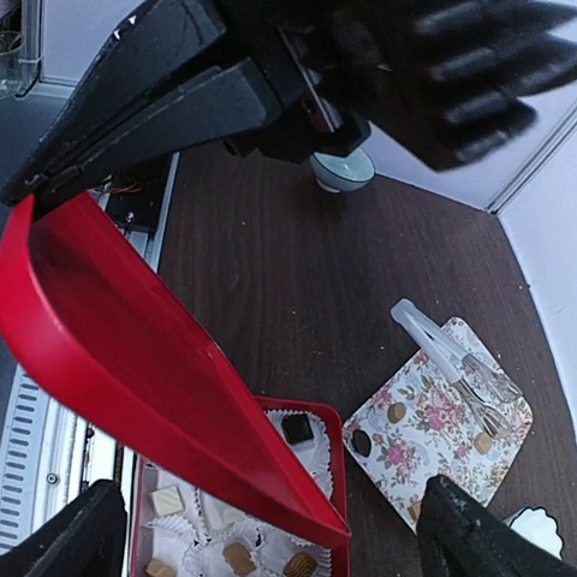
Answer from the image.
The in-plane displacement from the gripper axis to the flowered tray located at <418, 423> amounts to 18.5 centimetres right and 25.0 centimetres down.
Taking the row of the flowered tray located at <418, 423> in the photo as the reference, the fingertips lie below it.
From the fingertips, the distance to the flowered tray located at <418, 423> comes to 42.5 centimetres.
